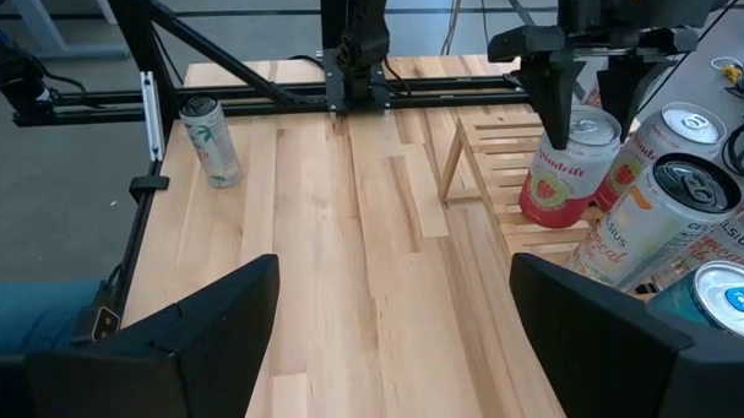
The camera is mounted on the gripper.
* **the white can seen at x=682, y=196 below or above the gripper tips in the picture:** above
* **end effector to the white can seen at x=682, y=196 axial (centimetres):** 15.0
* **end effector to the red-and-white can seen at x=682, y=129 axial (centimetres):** 26.3
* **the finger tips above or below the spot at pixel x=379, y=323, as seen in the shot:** above
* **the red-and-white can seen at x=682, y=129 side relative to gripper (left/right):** right
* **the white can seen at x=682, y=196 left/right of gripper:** right
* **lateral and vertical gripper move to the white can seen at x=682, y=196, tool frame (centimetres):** 20.3 to the right, 3.4 down
